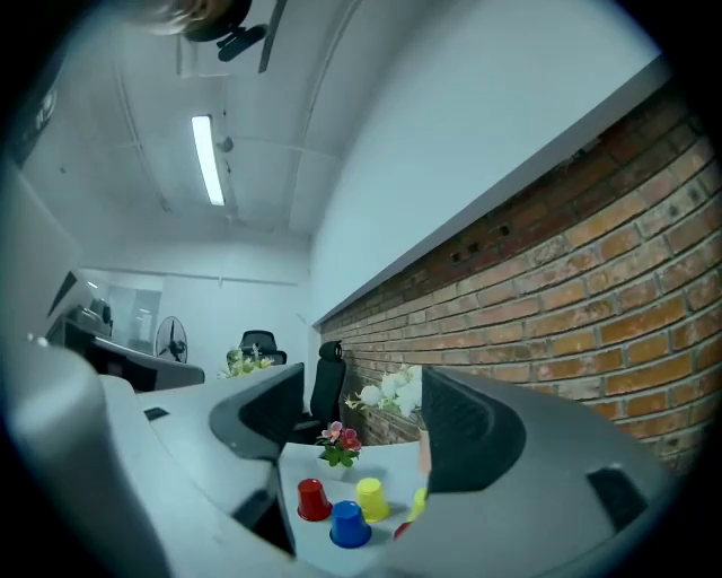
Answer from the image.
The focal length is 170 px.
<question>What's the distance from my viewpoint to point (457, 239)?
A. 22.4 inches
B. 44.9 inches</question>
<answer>A. 22.4 inches</answer>
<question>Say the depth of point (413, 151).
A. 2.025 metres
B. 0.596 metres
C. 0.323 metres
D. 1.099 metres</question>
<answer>B. 0.596 metres</answer>
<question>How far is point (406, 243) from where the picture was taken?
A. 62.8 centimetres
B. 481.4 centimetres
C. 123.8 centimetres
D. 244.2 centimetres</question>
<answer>A. 62.8 centimetres</answer>
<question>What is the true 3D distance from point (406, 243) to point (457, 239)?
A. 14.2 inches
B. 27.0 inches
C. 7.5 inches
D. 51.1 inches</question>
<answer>C. 7.5 inches</answer>
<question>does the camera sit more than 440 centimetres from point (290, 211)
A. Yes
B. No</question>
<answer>B. No</answer>
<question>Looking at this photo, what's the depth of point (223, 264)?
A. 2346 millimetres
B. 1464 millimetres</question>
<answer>A. 2346 millimetres</answer>
